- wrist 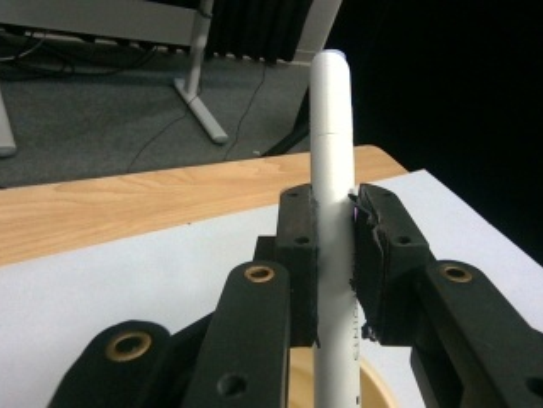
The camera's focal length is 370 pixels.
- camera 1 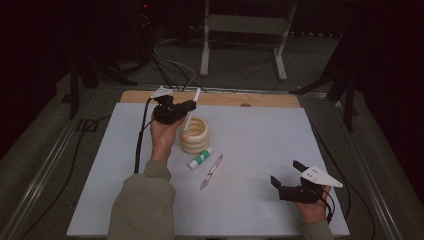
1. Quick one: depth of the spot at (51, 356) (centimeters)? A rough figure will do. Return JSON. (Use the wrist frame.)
{"estimate_cm": 22}
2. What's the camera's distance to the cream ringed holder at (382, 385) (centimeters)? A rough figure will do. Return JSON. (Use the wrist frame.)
{"estimate_cm": 16}
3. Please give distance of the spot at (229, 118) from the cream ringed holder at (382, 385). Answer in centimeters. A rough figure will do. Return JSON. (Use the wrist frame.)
{"estimate_cm": 172}
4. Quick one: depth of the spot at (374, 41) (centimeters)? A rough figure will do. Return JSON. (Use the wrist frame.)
{"estimate_cm": 124}
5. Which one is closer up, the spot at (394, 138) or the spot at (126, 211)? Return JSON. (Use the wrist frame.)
{"estimate": "spot at (126, 211)"}
